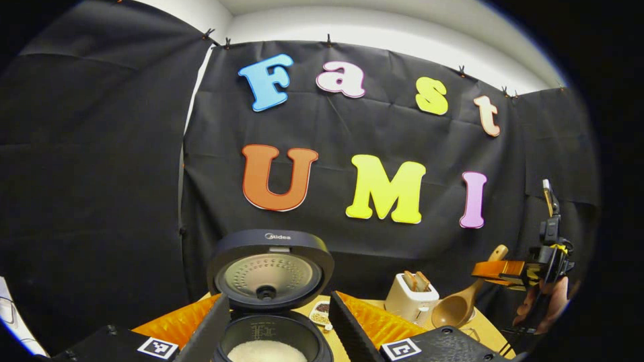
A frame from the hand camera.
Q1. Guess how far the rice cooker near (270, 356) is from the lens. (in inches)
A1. 11.8 inches

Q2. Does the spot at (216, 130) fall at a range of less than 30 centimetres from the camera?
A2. No

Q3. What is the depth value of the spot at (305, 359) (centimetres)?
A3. 30.2 centimetres

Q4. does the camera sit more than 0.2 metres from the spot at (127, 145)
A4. Yes

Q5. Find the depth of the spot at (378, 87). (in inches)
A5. 35.7 inches

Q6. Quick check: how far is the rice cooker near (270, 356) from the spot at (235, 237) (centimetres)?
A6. 33.3 centimetres

